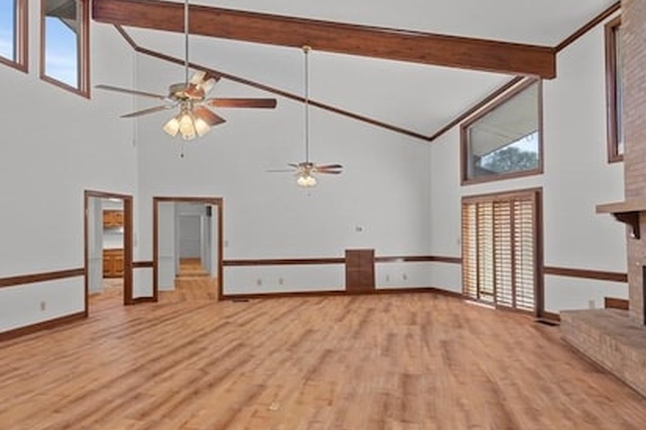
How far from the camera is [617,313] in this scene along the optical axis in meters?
5.69

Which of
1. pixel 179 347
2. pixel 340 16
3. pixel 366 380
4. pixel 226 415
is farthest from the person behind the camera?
pixel 340 16

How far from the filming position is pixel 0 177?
525 centimetres

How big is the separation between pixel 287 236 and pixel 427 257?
306 centimetres

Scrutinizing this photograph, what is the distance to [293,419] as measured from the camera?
337 cm

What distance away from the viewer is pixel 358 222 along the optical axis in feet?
33.1

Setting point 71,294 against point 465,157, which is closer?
point 71,294

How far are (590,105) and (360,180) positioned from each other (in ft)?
14.7

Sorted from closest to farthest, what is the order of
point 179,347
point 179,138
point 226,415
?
1. point 226,415
2. point 179,347
3. point 179,138

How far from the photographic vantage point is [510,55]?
6993mm

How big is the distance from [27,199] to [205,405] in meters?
3.84

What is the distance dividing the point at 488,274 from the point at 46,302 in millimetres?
6942

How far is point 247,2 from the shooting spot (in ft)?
20.8

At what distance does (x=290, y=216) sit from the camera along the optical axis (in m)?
9.61

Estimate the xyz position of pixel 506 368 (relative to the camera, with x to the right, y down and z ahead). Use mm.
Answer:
(1688, 1443, 4880)

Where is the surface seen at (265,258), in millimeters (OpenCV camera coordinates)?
(-1141, 844, 9387)

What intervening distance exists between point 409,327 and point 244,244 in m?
3.72

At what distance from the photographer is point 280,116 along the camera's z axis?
963 centimetres

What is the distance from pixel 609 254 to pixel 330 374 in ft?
12.5

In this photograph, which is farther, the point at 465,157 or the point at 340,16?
the point at 465,157

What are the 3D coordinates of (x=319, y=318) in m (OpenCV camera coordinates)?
(-0.08, 1.55, 7.44)

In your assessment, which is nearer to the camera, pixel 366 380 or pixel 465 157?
pixel 366 380

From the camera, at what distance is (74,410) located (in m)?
3.34
